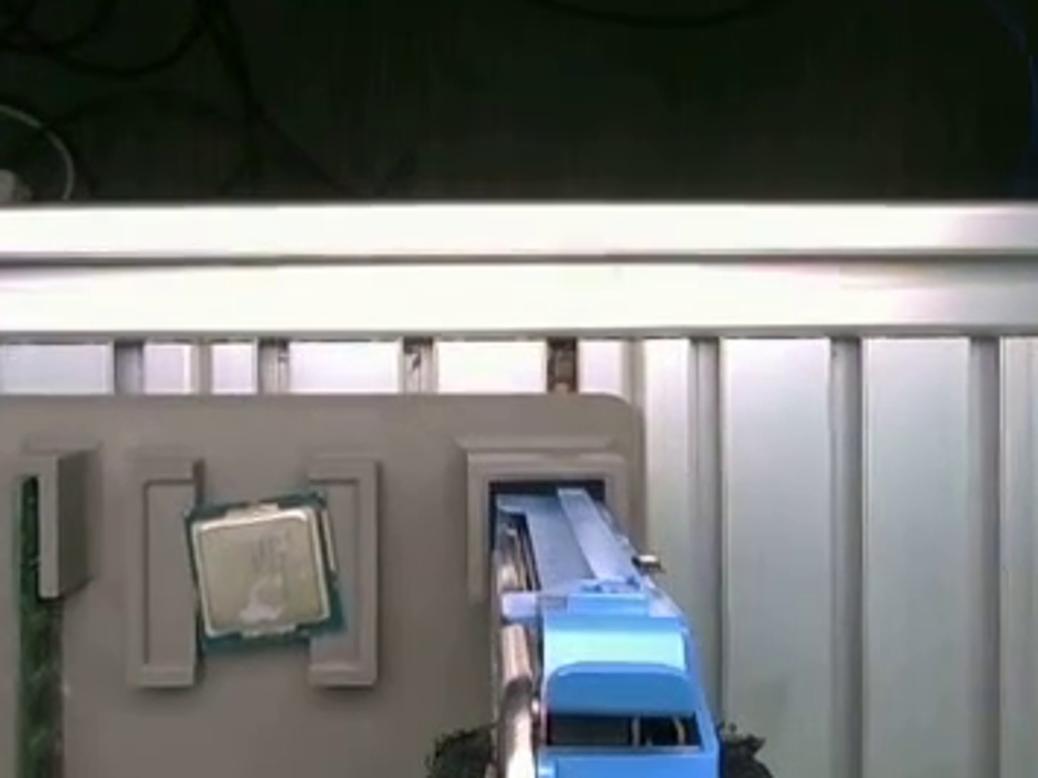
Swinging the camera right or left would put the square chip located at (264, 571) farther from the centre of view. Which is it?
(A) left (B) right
B
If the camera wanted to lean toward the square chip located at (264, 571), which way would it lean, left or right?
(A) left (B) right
A
